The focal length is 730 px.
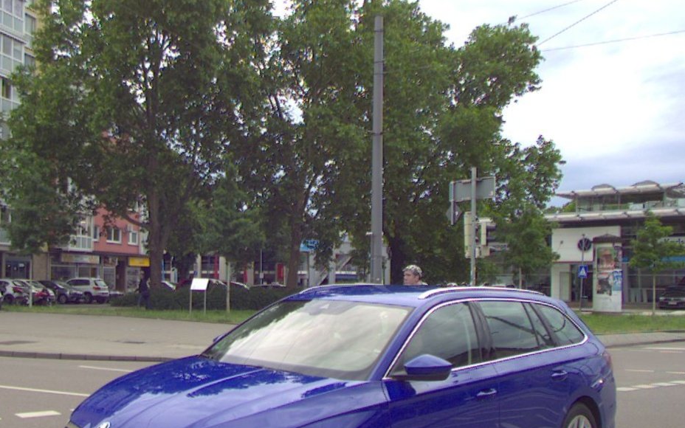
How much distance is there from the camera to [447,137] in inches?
1667

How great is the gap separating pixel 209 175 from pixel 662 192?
5525 cm

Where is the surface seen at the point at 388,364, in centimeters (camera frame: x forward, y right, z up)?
(417, 25, -81)

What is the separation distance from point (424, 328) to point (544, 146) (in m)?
45.0

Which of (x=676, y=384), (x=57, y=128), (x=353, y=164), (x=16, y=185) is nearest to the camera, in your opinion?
(x=676, y=384)

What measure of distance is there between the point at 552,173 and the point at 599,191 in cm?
3199

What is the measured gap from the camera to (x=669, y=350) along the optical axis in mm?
20648

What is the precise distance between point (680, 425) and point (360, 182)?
116 ft

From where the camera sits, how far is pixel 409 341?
14.4ft

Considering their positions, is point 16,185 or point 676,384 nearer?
point 676,384

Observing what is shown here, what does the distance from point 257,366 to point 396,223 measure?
1771 inches

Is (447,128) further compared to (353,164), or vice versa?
(447,128)

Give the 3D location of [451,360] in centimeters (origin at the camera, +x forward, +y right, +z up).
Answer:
(422, 59, -78)

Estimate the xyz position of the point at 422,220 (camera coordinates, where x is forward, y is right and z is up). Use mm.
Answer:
(41941, 4179, -388)

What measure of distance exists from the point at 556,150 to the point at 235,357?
44.0 metres

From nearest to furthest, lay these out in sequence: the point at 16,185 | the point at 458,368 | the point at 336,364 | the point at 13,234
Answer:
the point at 336,364, the point at 458,368, the point at 13,234, the point at 16,185

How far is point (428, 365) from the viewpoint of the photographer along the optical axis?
4.20 metres

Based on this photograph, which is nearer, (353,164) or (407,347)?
(407,347)

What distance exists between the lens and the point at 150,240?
3730cm

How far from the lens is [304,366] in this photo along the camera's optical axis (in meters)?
4.35

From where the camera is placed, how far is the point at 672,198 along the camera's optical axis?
72.0m

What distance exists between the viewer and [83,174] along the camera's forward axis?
121ft

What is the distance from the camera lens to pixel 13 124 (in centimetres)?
3818
